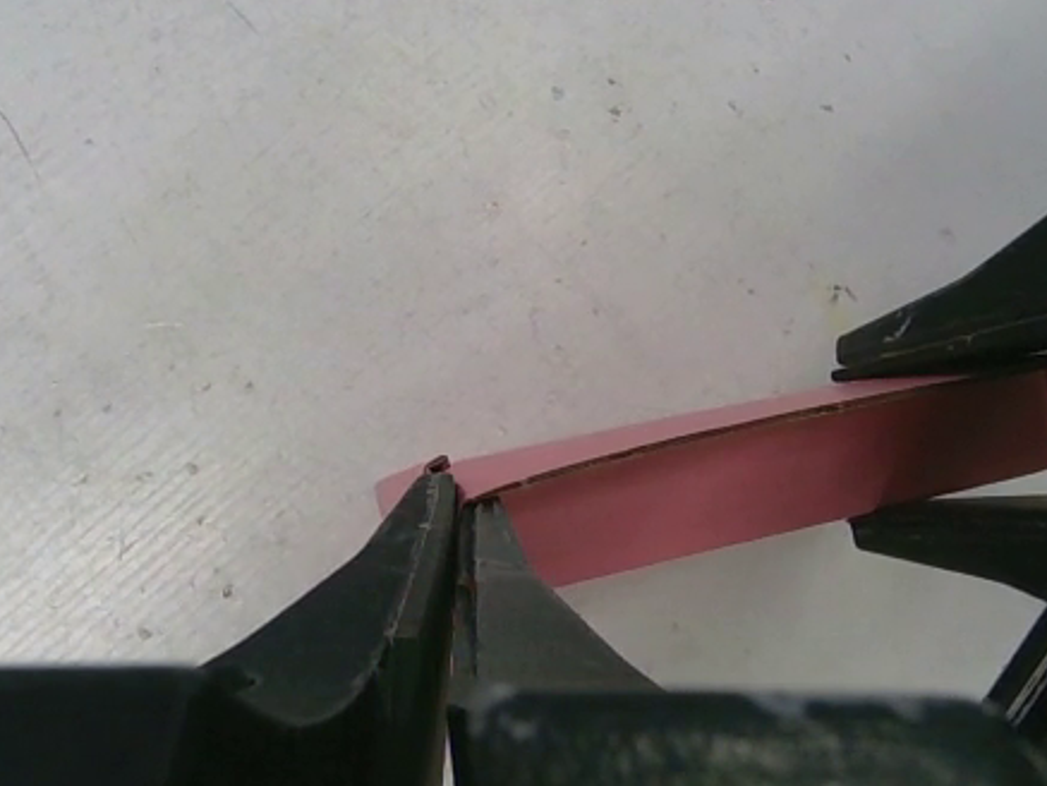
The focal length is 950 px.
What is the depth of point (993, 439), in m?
0.178
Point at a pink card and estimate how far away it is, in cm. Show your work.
Pixel: (698, 482)
Edge pixels: (753, 403), (779, 529)
Size in the image = √((779 - 753)² + (529 - 403)²) = 129 px
True size ≈ 2.3 cm
Distance from the camera = focal length × true size / size in the image = 950 × 2.3 / 129 = 16.9 cm
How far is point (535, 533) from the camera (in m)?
0.156
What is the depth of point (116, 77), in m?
0.245
